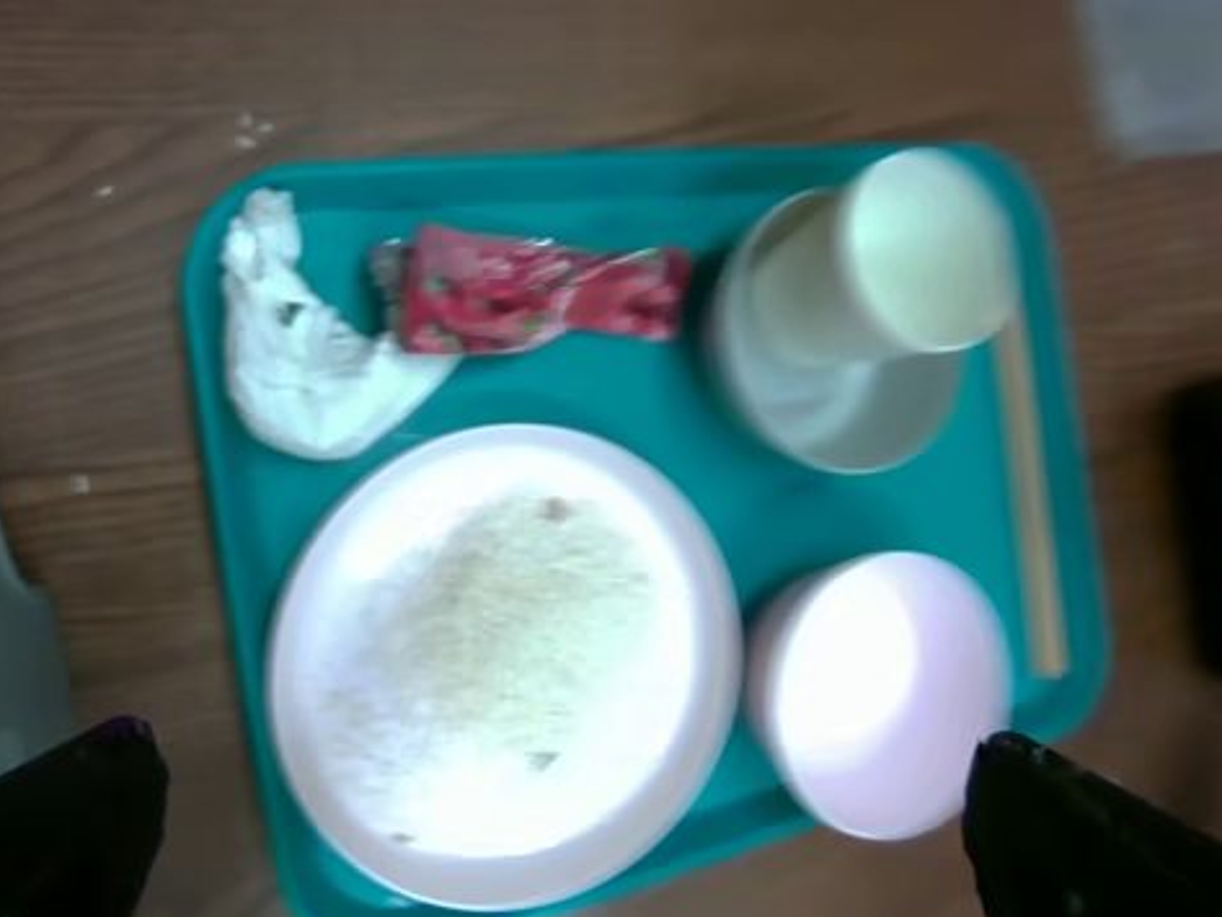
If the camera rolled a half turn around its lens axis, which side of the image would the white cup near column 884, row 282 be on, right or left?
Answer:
Left.
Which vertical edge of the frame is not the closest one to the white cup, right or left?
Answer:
Left.
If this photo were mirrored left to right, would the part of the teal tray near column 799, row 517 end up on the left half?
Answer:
Yes.
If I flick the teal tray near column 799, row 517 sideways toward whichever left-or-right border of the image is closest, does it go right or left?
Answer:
Right.
